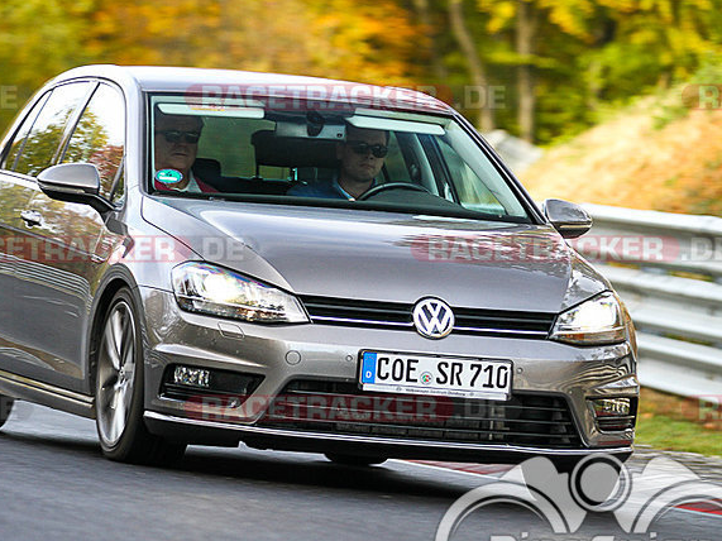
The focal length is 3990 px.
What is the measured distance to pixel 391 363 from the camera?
14851 millimetres

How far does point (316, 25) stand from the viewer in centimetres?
7482

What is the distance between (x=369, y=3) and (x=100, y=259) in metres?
61.5

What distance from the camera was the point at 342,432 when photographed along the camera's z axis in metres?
15.0

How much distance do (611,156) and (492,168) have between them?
1809 centimetres

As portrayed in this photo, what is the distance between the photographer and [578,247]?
2597cm

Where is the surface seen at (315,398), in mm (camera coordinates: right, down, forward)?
(-170, 480, 14920)

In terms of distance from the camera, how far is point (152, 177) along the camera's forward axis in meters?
16.7

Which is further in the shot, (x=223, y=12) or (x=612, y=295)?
(x=223, y=12)

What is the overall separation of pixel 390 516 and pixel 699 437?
26.3 ft

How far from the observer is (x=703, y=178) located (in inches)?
1227

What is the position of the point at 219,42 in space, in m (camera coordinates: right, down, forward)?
(-2.75, -4.44, 77.63)

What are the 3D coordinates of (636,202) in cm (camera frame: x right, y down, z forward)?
(223, -55, 3226)

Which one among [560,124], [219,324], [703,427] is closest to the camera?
[219,324]

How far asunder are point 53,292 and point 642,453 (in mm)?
4411

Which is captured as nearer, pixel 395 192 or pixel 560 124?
pixel 395 192

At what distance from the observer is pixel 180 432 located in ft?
49.7

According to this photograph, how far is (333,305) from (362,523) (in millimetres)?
1426

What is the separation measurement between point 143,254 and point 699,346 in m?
8.49

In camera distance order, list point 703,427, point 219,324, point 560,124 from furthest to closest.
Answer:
point 560,124, point 703,427, point 219,324

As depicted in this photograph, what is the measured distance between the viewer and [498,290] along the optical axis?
50.3 feet

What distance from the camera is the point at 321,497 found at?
49.6 ft

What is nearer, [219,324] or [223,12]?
[219,324]
